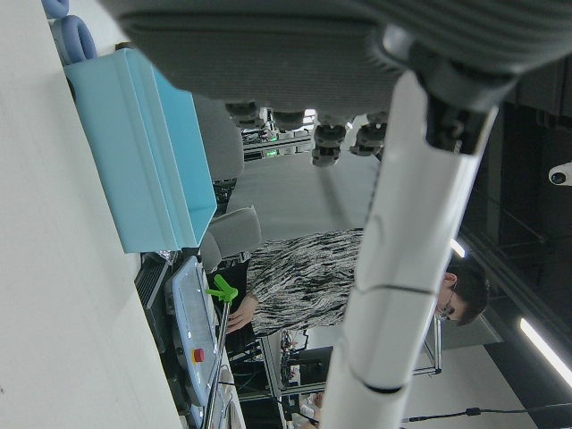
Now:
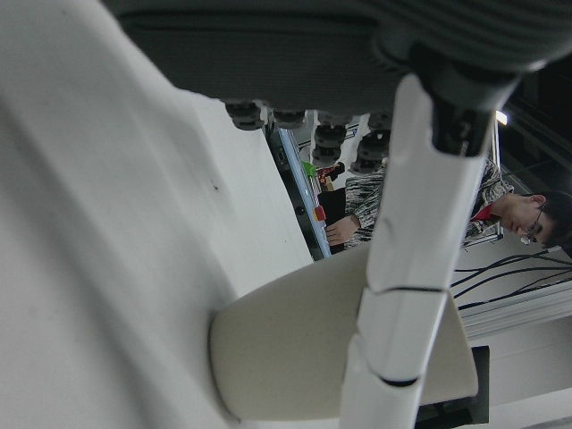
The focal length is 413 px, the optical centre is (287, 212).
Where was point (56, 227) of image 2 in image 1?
out of view
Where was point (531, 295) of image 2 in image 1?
out of view
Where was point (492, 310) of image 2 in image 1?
out of view
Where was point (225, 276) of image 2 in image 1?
out of view
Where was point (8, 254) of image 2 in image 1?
out of view
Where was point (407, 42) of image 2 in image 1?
on the gripper
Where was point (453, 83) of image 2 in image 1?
on the gripper
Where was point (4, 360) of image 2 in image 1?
out of view
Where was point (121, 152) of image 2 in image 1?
out of view
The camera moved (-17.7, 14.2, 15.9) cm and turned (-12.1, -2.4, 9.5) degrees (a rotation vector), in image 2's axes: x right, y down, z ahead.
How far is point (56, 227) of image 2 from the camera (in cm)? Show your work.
Same point in image 1: out of view, so can't triangulate
Estimated depth ≈ 11.5 cm
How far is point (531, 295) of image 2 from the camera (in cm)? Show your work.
Same point in image 1: out of view, so can't triangulate
Estimated depth ≈ 77.6 cm
